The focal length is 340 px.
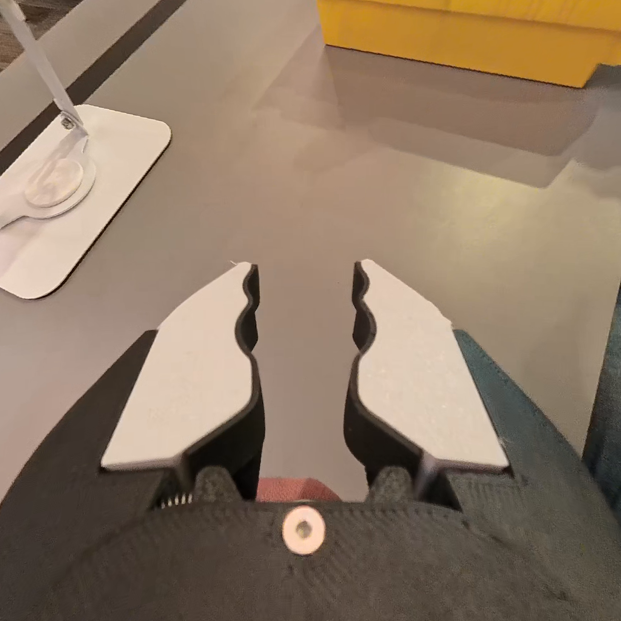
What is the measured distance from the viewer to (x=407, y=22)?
0.314 m

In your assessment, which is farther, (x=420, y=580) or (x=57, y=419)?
(x=57, y=419)

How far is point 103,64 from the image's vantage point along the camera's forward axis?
1.408 ft

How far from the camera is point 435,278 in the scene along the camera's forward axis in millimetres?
258

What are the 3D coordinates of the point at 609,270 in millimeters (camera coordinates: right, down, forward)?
(209, -30, 242)

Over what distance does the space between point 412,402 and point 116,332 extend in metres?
0.274

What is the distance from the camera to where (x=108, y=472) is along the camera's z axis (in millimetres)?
62

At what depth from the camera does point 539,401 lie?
0.219m

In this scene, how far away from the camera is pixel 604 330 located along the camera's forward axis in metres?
0.228

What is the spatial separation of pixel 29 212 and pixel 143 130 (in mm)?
143

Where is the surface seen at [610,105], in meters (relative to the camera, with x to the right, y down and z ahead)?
(0.260, -0.180, 0.292)

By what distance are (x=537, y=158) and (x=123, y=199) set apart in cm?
37.7

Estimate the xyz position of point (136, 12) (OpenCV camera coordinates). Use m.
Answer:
(-0.253, -0.434, 0.468)

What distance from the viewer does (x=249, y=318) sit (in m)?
0.100

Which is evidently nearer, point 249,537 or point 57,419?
point 249,537

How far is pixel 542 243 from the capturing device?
0.256 meters

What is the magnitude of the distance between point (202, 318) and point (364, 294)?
0.048 meters

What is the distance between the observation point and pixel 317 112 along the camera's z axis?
0.341 meters

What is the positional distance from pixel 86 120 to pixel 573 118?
50.0 cm

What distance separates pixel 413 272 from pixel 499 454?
8.27 inches
